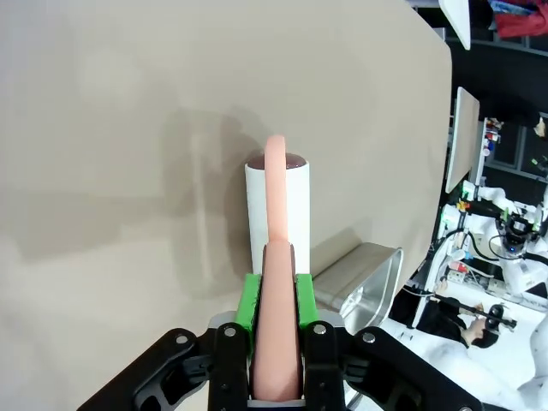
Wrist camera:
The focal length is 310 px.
From this vantage point, how far off is the handle seen at (276, 342)?
A: 19.6 cm B: 10.5 cm C: 5.6 cm D: 36.6 cm
-> B: 10.5 cm
Camera-wise, the small steel pan seen at (360, 278) or the tabletop seen at (128, 128), which is closer?
A: the small steel pan B: the tabletop
-> B: the tabletop
What's the camera's distance to pixel (321, 142)?
A: 122.9 cm B: 28.5 cm C: 59.1 cm D: 255.3 cm
-> B: 28.5 cm
Is pixel (223, 365) less than 20 cm away from where the picture was taken?
A: No B: Yes
-> B: Yes
Would pixel (145, 171) be farther from the viewpoint than pixel (435, 128)?
A: No B: Yes
-> A: No
